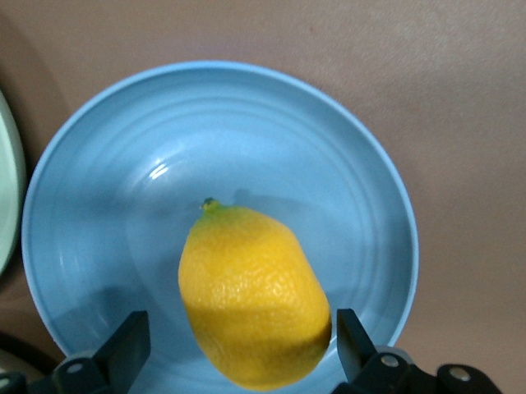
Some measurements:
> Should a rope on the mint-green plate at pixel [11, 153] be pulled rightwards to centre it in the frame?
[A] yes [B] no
A
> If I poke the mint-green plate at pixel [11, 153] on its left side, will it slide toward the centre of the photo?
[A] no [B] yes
B
